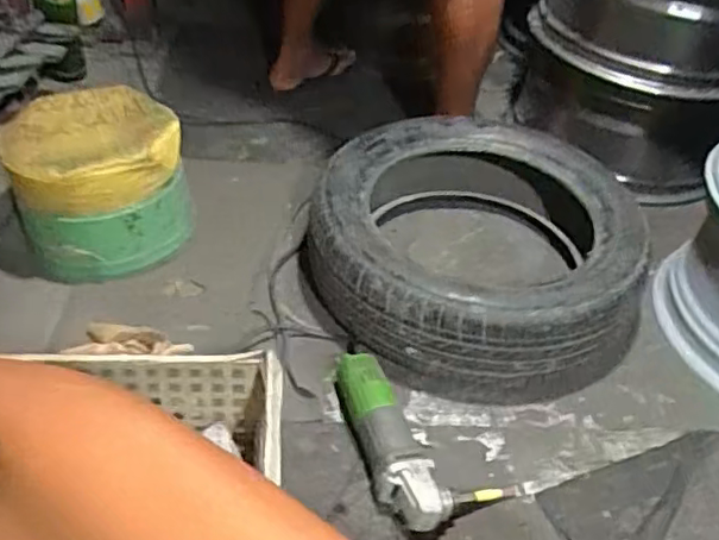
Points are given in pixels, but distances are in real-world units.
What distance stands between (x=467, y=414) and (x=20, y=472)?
0.734 metres

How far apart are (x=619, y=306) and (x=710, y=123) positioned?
0.535 m

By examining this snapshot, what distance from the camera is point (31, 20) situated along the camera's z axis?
1445 mm

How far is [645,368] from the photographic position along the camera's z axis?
1.022 m

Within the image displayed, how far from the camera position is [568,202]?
46.78 inches

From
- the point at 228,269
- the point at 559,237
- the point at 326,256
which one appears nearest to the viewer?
the point at 326,256

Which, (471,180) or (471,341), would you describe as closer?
(471,341)

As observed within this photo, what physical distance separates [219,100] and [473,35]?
59.0 cm

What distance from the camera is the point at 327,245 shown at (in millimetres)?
972

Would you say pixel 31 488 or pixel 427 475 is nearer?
pixel 31 488

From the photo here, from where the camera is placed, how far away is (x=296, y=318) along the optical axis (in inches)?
40.22

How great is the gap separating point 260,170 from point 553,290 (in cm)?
67.5

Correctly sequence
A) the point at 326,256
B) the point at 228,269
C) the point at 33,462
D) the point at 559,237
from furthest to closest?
the point at 559,237
the point at 228,269
the point at 326,256
the point at 33,462

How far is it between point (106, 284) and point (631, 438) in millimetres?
776

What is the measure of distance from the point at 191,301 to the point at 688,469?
71.3cm

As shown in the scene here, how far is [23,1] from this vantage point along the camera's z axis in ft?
4.728

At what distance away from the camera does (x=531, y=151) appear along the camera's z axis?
3.833ft

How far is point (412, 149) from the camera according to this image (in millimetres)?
1202

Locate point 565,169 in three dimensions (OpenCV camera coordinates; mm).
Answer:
(333, -162, 1141)

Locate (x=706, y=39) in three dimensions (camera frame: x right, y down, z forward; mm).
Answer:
(578, -383, 1162)

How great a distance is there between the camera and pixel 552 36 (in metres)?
1.302

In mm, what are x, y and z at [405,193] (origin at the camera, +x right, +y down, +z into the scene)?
(81, -134, 1247)
